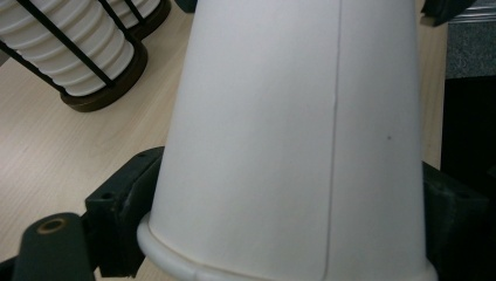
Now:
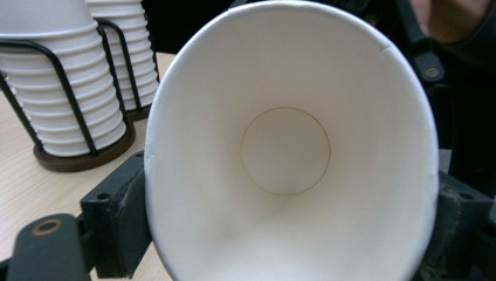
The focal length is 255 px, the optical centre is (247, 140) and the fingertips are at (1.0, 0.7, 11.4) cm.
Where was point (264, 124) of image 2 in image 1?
out of view
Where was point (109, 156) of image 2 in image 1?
[126, 83]
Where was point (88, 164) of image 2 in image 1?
[109, 96]
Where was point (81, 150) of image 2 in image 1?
[97, 84]
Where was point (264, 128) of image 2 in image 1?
out of view
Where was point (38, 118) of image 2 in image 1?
[40, 63]
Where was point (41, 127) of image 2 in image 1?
[49, 71]
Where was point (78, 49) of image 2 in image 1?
out of view
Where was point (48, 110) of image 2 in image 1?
[42, 50]
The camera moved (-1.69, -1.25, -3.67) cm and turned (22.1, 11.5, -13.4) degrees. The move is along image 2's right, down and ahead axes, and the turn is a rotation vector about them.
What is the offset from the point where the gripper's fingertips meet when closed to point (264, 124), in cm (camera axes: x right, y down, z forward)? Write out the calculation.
In image 1: out of view, so can't triangulate
Estimated depth ~ 12.5 cm
Right of the camera = (x - centre x) * depth / focal length = (264 - 247) * 12.5 / 255 = 0.8 cm
Down from the camera = (y - centre y) * depth / focal length = (124 - 140) * 12.5 / 255 = -0.8 cm
Offset = (right, down, depth) - fingertips = (0.8, -0.8, 12.5) - (1.0, 0.7, 11.4) = (-0.2, -1.5, 1.1) cm
If I closed now, would that point be between the fingertips? no
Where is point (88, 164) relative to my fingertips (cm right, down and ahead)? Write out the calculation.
In image 1: (109, 96)
Lens distortion: small
With the camera's turn undone = (109, 96) rotated by (-22.1, -11.5, 13.4) degrees = (42, 154)
Disparity in x = 42 - 88 = -46 px
Pixels from centre = 42 - 247 = -205 px
Depth = (focal length * move right - pixels from centre * move ahead) / disparity = (255 * (-1.69) - (-205) * (-3.67)) / (-46) = (-430.95 - 752.35) / (-46) = -1183.3 / (-46) = 25.7 cm
Right of the camera ~ -16.3 cm
Down from the camera ~ 2.4 cm
Offset = (right, down, depth) - fingertips = (-16.3, 2.4, 25.7) - (1.0, 0.7, 11.4) = (-17.3, 1.7, 14.3) cm
If I closed now, would that point be between the fingertips? no
